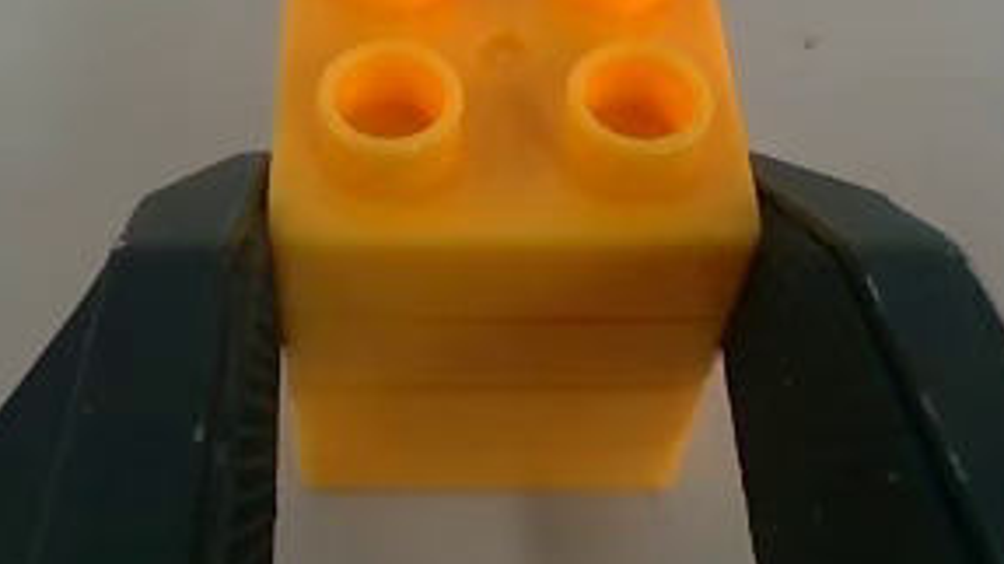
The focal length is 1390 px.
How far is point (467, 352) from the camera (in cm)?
9.6
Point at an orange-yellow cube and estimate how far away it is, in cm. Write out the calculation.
Pixel: (512, 180)
Edges: (271, 183), (753, 183)
Size in pixels = 753 − 271 = 482 px
Actual size ≈ 3.0 cm
Distance from the camera = focal length × actual size ÷ size in pixels = 1390 × 3.0 ÷ 482 = 8.7 cm
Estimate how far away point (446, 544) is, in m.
0.096
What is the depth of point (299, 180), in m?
0.087
